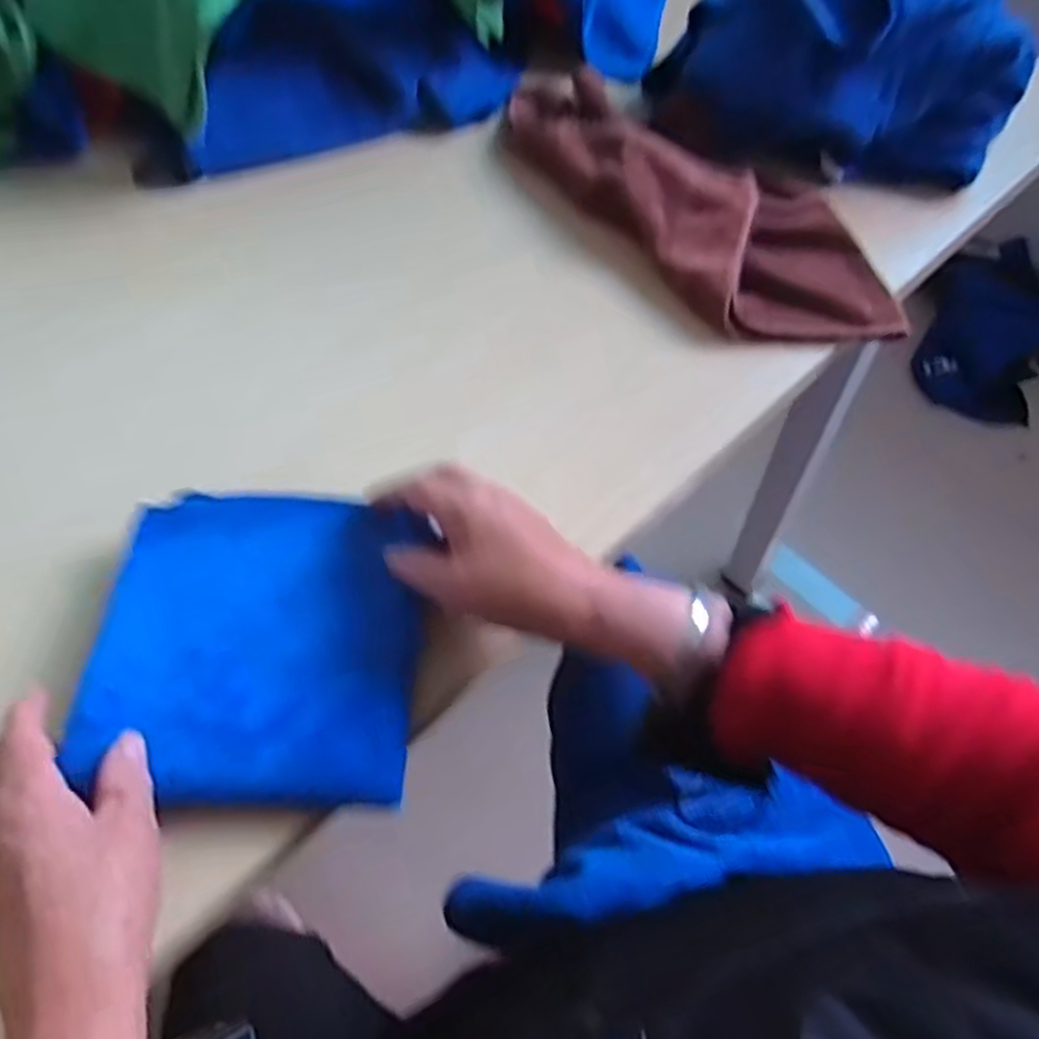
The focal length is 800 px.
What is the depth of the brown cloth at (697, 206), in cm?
63.6
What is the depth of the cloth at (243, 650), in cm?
42.2
